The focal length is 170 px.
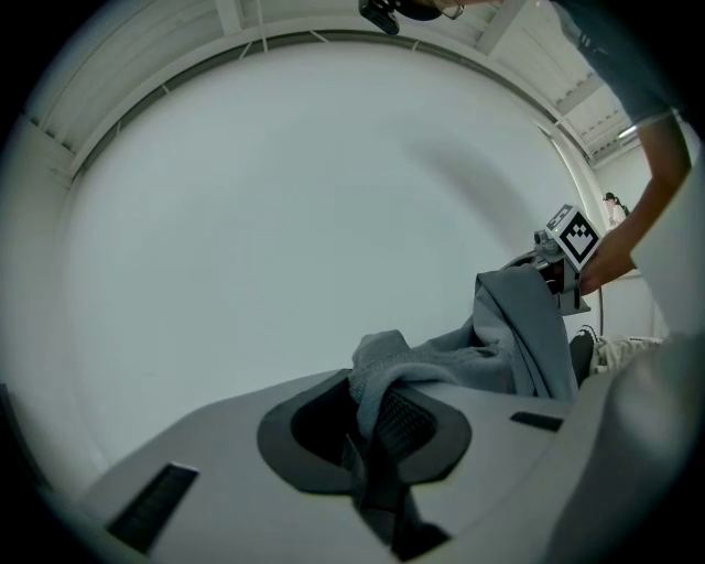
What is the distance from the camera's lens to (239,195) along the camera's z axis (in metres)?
0.344

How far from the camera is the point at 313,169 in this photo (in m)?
0.358

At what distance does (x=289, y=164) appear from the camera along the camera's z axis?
1.168 feet

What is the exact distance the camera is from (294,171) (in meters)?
0.355

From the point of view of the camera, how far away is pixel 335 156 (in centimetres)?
36.3

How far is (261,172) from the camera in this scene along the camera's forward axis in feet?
1.152

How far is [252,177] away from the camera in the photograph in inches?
13.73
